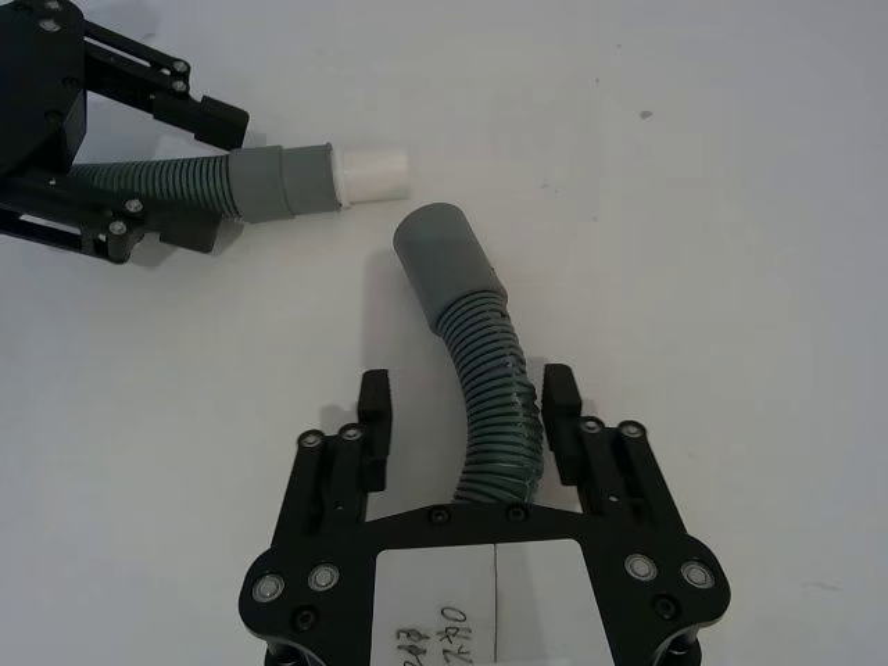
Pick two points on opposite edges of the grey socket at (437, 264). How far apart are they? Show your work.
True size ≈ 2.4 cm
Opposite edges: (410, 279), (479, 243)
Size in pixels = √((479 − 410)² + (279 − 243)²) = 78 px
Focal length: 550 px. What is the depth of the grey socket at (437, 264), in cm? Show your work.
Distance = focal length × true size ÷ size in pixels = 550 × 2.4 ÷ 78 = 16.9 cm
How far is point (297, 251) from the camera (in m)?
0.201
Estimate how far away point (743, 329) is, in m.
0.178
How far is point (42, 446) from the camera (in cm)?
17.6
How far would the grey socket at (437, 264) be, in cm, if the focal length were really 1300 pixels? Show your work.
Distance = focal length × true size ÷ size in pixels = 1300 × 2.4 ÷ 78 = 40.0 cm
